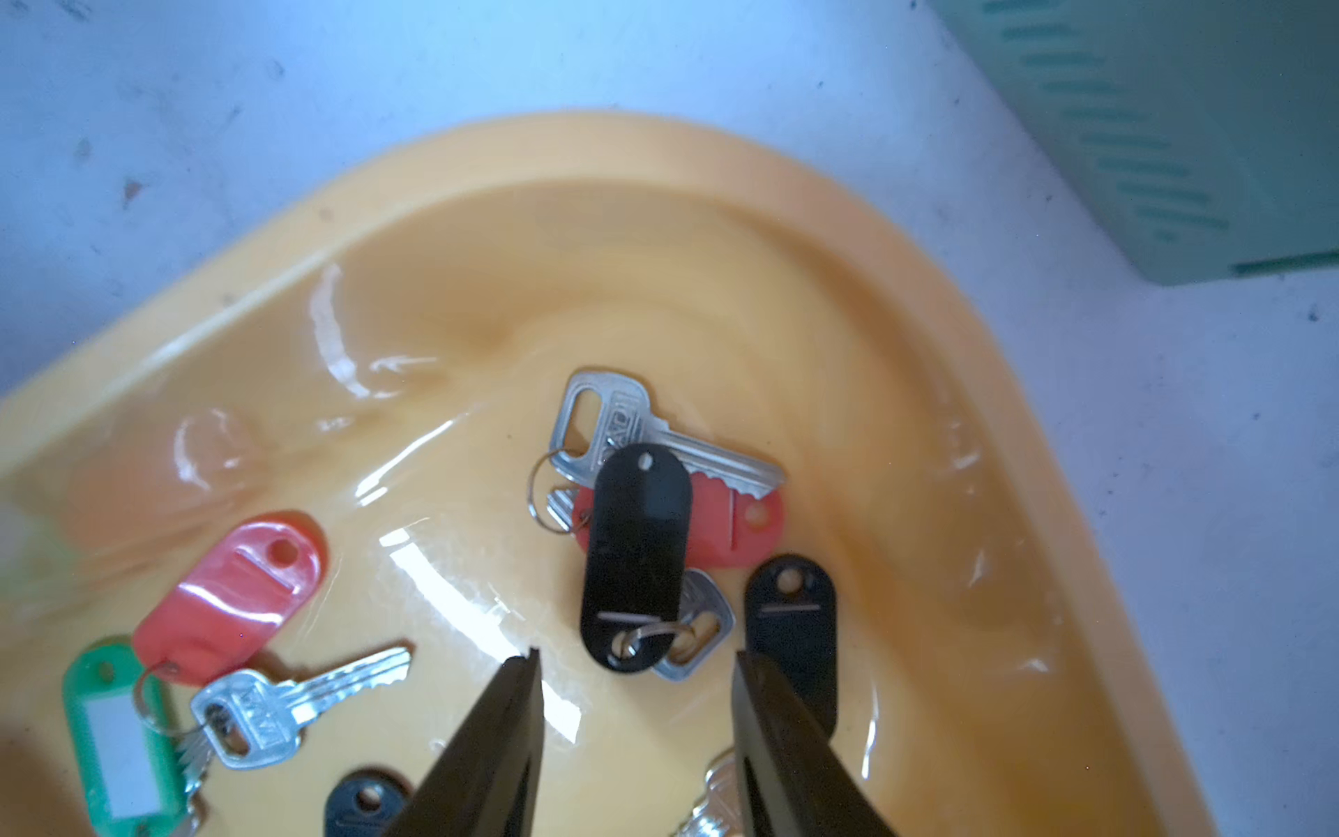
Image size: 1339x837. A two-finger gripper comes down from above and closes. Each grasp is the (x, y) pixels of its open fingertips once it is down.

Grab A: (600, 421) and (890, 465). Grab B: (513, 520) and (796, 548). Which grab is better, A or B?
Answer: B

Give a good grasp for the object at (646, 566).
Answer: [[541, 534], [766, 563]]

